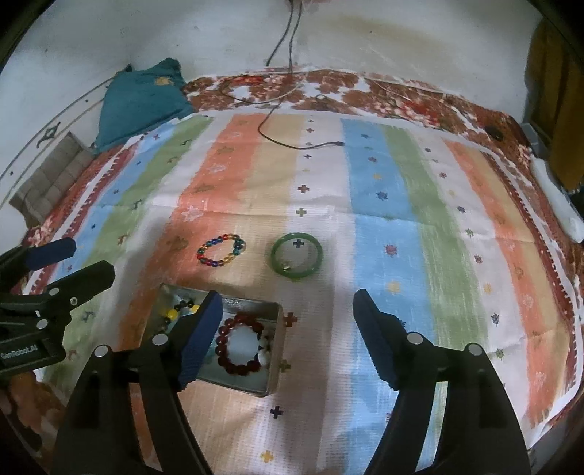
1. Work out how far the spot at column 338, row 187 is from the camera's viewpoint. Reply in plain English.
I'd say 39 centimeters.
2. How far does the spot at column 338, row 187 sit from the spot at column 165, row 69? Reply in plain English.
104 centimeters
3. What's the depth of the spot at column 165, row 69 in this frame? Reply in plain English.
Around 71 centimeters.
4. camera to the spot at column 311, row 272 distance pls
Reply in plain English.
That's 30 centimeters.
5. The spot at column 360, row 272 or the spot at column 171, row 391: which one is farther away from the camera? Reply in plain English.
The spot at column 360, row 272 is the more distant one.
6. How far into the scene is the spot at column 418, row 275, counting from the camera? Reply in plain English.
The camera is 29 centimeters from the spot at column 418, row 275.
7. What distance separates the spot at column 479, row 185 from the camera? Reply in plain English.
Roughly 42 centimeters from the viewpoint.
8. Please compute the straight-line distance between the spot at column 418, row 275 and the spot at column 311, row 272. Reply in plain English.
Looks like 16 centimeters.
